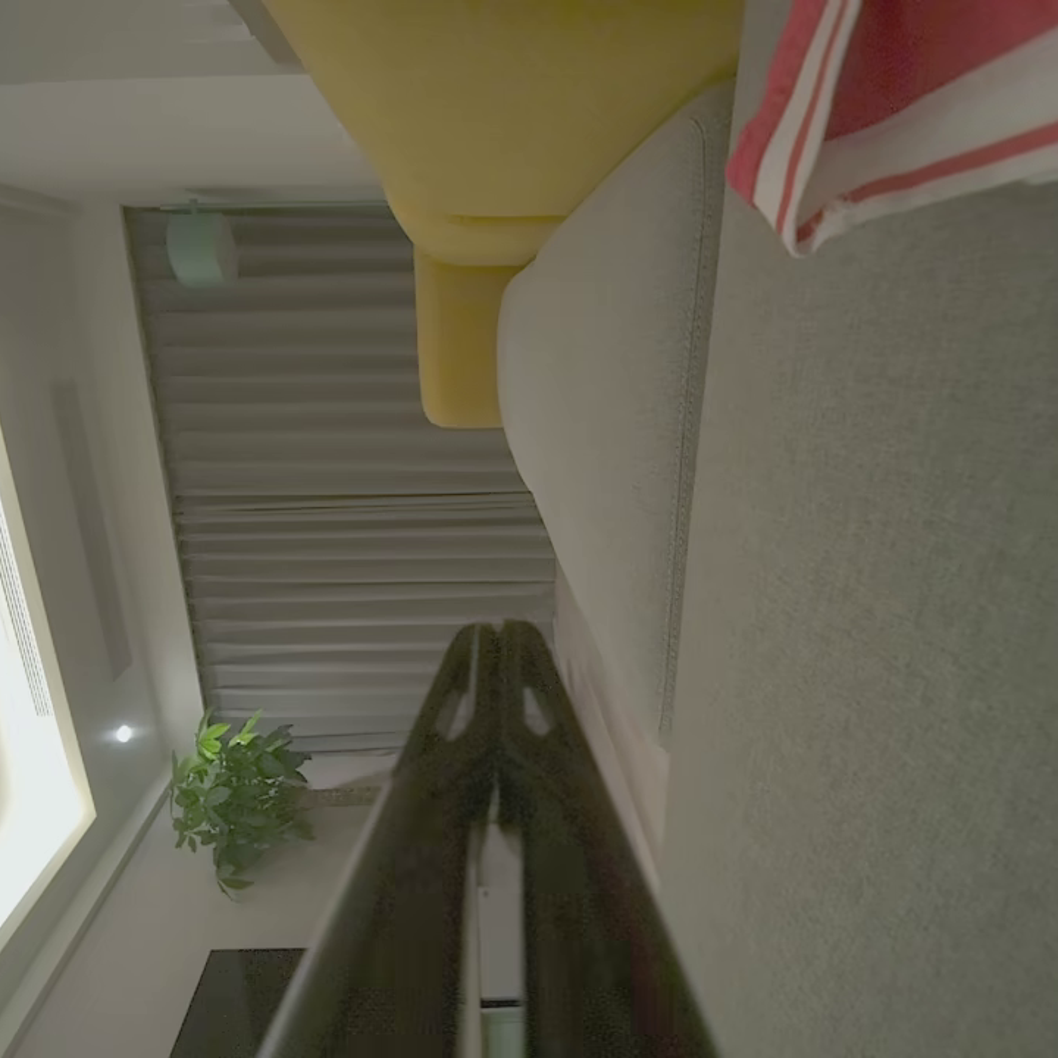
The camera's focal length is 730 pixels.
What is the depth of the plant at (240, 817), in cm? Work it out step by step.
Physical size ≈ 70.5 cm
Opposite edges: (237, 733), (243, 888)
Apparent size = √((243 − 237)² + (888 − 733)²) = 155 px
Distance from the camera = focal length × physical size / apparent size = 730 × 70.5 / 155 = 332.0 cm
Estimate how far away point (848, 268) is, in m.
0.22
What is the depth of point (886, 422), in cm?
20.0
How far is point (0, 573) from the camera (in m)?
2.91
